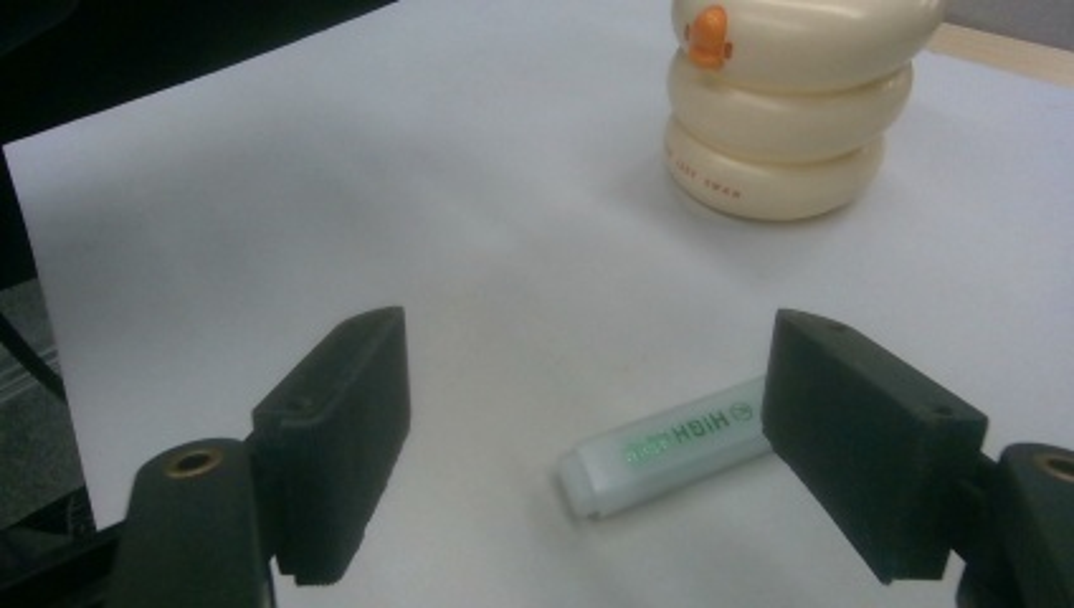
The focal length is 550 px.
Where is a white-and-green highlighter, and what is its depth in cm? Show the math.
Pixel: (664, 444)
Edge pixels: (655, 415), (683, 485)
Size in pixels = sqrt((683 - 655)^2 + (485 - 415)^2) = 75 px
Physical size: about 2.4 cm
Distance = focal length * physical size / size in pixels = 550 * 2.4 / 75 = 17.6 cm
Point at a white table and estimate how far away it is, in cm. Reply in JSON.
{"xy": [317, 163], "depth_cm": 33.9}
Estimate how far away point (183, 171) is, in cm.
34.9
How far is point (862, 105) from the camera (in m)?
0.216
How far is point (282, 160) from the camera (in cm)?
34.5
